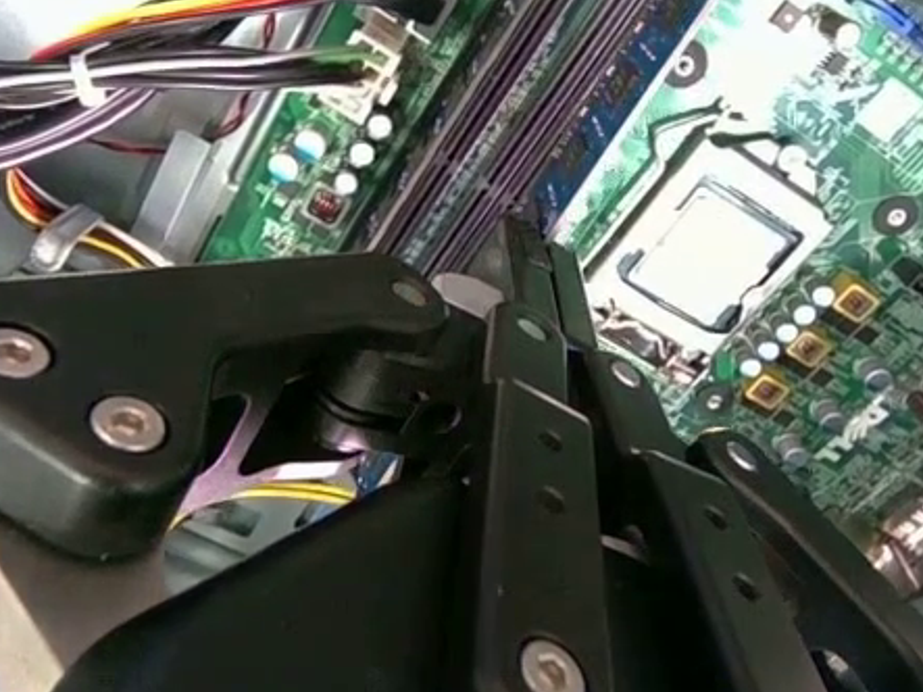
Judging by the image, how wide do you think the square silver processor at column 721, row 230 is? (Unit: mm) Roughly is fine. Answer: 55
